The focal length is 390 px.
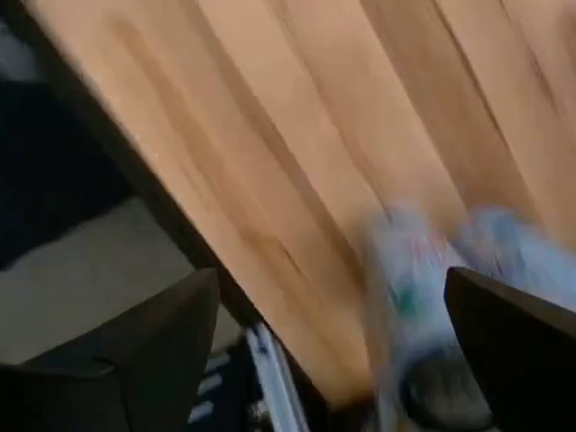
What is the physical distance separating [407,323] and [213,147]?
18.4 cm

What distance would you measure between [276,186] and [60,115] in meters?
0.165

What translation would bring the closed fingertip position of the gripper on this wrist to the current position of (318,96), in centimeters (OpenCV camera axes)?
(0.7, -10.0, 15.6)

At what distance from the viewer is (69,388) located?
0.159ft

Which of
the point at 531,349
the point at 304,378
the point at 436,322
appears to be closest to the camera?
the point at 531,349

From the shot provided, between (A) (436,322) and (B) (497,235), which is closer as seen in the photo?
(A) (436,322)

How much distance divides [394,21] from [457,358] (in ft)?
0.666

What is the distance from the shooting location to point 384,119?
10.45 inches

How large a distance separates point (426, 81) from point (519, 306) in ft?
0.699

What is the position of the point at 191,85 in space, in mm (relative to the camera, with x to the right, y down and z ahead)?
(-67, -90, 271)

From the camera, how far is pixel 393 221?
28.9cm

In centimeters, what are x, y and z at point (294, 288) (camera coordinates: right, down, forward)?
(0.6, 5.9, 31.5)

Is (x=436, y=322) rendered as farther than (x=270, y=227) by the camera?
No

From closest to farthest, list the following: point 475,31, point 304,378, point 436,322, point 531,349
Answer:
point 531,349
point 436,322
point 475,31
point 304,378

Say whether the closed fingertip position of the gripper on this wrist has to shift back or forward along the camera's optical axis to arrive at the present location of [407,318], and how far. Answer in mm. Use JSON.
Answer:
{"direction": "forward", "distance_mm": 62}

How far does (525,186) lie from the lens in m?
0.271

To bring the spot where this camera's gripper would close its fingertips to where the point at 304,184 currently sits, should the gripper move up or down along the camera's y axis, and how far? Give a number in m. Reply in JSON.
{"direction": "up", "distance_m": 0.042}

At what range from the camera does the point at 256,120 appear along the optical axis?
274mm

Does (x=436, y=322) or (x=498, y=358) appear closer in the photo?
(x=498, y=358)

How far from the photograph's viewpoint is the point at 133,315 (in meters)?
0.076

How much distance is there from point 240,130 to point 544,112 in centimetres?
20.7

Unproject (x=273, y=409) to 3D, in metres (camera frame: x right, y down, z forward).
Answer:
(-0.011, 0.152, 0.305)

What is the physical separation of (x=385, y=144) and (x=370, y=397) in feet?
0.735

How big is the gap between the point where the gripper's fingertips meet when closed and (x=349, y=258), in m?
0.197

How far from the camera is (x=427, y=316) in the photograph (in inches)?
6.53

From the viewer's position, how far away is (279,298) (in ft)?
1.045

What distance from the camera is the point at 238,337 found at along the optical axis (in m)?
0.335
